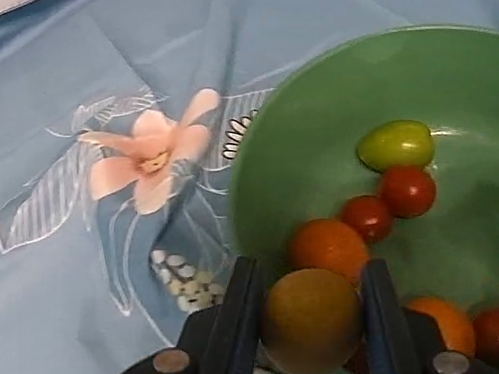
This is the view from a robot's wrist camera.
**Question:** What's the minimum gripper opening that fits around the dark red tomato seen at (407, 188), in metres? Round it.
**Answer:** 0.03 m

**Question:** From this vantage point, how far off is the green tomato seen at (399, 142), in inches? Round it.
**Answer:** 11 in

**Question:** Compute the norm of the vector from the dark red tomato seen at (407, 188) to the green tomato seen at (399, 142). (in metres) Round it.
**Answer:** 0.03 m

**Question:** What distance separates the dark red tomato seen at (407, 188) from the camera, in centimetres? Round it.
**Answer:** 25 cm

